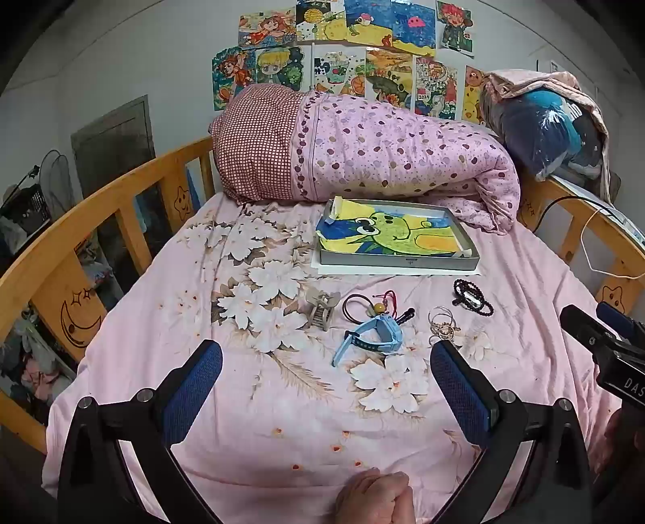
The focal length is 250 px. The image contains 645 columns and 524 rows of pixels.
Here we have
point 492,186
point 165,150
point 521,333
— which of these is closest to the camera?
point 521,333

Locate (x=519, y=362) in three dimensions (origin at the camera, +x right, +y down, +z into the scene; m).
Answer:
(0.320, 0.148, 0.290)

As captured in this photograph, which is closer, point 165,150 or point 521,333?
point 521,333

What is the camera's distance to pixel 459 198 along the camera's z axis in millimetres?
656

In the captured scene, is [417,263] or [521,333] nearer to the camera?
[521,333]

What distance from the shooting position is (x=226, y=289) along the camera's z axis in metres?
0.44

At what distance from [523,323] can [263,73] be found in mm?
1460

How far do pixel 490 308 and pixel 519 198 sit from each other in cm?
42.4

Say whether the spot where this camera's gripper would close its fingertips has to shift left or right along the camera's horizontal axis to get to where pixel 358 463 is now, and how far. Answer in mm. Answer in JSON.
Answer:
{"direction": "right", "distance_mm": 39}

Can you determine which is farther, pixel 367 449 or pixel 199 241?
pixel 199 241

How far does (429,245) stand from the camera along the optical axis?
0.55 m

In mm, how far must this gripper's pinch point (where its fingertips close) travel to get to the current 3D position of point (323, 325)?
241

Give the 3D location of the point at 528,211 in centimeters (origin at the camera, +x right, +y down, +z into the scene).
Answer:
(68.9, -20.3, 60.3)

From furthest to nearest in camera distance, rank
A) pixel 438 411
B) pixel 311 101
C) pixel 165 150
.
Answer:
pixel 165 150, pixel 311 101, pixel 438 411

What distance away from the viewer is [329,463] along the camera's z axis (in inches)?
8.28

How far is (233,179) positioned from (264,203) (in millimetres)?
130

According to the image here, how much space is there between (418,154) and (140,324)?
729mm

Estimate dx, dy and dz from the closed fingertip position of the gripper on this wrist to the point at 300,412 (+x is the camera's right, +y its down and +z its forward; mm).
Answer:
(-28, 134, 133)

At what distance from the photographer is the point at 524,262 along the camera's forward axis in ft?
1.57

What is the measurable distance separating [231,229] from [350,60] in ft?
3.61

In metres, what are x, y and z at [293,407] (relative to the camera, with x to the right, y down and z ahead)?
(-0.037, 0.165, 0.268)

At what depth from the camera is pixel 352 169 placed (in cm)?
60.9

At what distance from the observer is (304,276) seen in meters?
0.47

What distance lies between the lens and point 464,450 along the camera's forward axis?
207mm

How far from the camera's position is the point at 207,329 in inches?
13.77

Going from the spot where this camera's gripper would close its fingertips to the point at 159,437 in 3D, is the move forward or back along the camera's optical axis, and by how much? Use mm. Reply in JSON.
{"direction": "back", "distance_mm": 84}

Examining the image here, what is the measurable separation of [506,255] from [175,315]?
2.466 ft
